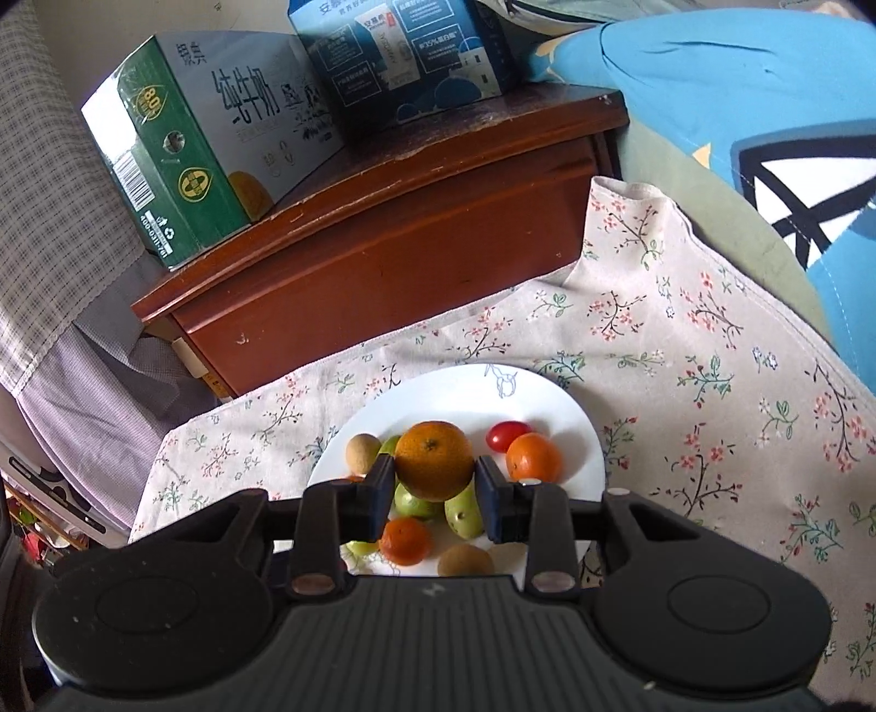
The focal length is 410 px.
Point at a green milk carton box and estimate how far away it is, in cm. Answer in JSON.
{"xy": [205, 127], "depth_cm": 24.4}
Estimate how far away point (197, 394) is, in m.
0.593
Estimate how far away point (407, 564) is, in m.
0.213
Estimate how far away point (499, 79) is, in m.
0.385
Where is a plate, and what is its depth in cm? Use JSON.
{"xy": [472, 396], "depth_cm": 29.7}
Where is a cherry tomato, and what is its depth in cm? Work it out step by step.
Position in the image: (503, 434)
Endpoints: (489, 447), (520, 422)
Span in pixels = √((520 − 489)² + (447 − 422)²) = 40 px
True span ≈ 2.6 cm
Distance from the camera = focal length × true span ÷ span in pixels = 410 × 2.6 ÷ 40 = 26.6 cm
